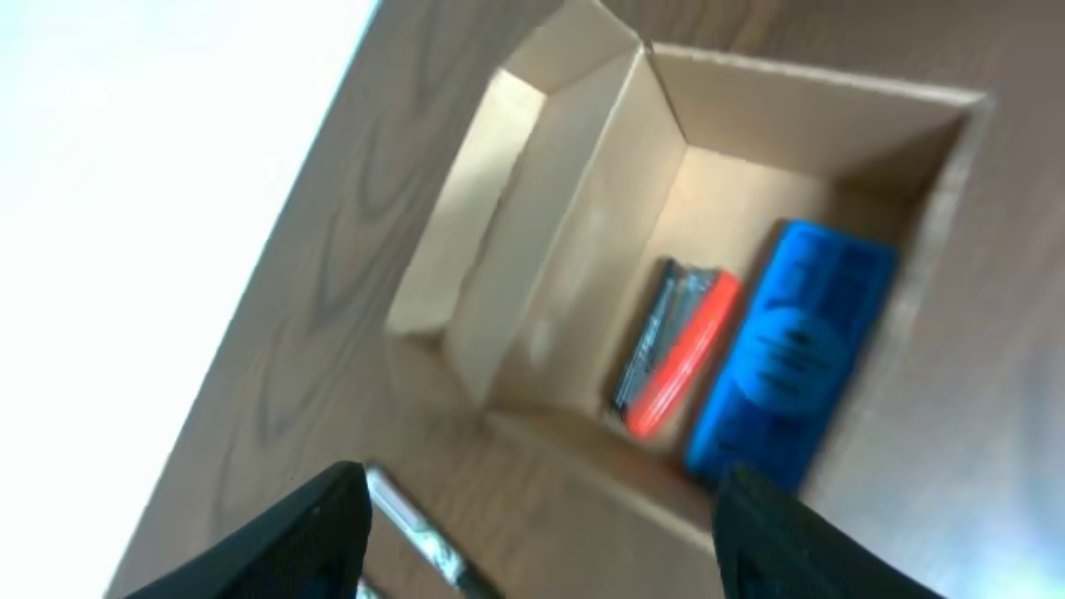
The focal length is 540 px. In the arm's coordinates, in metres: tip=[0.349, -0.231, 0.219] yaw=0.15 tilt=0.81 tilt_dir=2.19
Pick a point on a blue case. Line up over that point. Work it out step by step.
Blue case: at (791, 360)
Spot straight below the gripper: (706, 455)
Gap right in the picture ≈ 0.044 m
Gap up in the picture ≈ 0.046 m
Picture right, in the arm's axes = (cos(yaw), sin(yaw)) = (cos(0.15), sin(0.15)) = (0.989, 0.149)
Picture up, in the arm's axes = (-sin(yaw), cos(yaw)) = (-0.149, 0.989)
Move = gap right × picture right + gap up × picture up = 0.044 × (0.989, 0.149) + 0.046 × (-0.149, 0.989) = (0.037, 0.052) m
Target = tip + move = (0.349, -0.231) + (0.037, 0.052) = (0.386, -0.179) m
Length of the move = √(0.037² + 0.052²) = 0.064 m
Lined up to begin with (within 0.02 m)? 0.064 ≥ 0.02, so no
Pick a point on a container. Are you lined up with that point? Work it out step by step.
Container: at (549, 217)
Spot straight below the gripper: (706, 455)
Gap right in the picture ≈ -0.059 m
Gap up in the picture ≈ 0.116 m
Picture right, in the arm's axes = (cos(yaw), sin(yaw)) = (cos(0.15), sin(0.15)) = (0.989, 0.149)
Picture up, in the arm's axes = (-sin(yaw), cos(yaw)) = (-0.149, 0.989)
Move = gap right × picture right + gap up × picture up = -0.059 × (0.989, 0.149) + 0.116 × (-0.149, 0.989) = (-0.076, 0.106) m
Target = tip + move = (0.349, -0.231) + (-0.076, 0.106) = (0.273, -0.125) m
Length of the move = √((-0.076)² + 0.106²) = 0.130 m
Lined up (within 0.02 m)? 0.130 ≥ 0.02, so no
